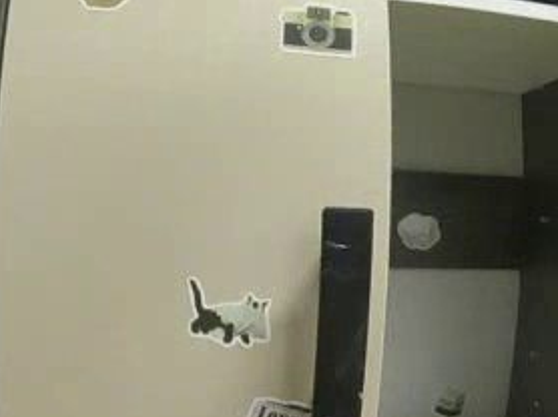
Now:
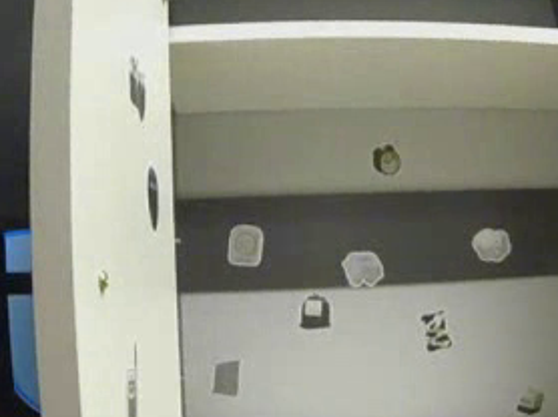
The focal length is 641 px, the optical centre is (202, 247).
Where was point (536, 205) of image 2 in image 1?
[473, 192]
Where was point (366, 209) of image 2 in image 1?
hidden
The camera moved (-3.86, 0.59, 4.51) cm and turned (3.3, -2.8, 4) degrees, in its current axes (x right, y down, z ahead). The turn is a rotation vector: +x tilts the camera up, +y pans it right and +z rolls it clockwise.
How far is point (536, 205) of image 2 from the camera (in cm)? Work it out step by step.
Same point in image 1: (473, 192)
Lens distortion: too large to triangulate
Depth ≈ 69.6 cm
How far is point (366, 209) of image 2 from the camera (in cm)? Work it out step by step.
Same point in image 1: hidden, so can't triangulate
Depth ≈ 70.2 cm
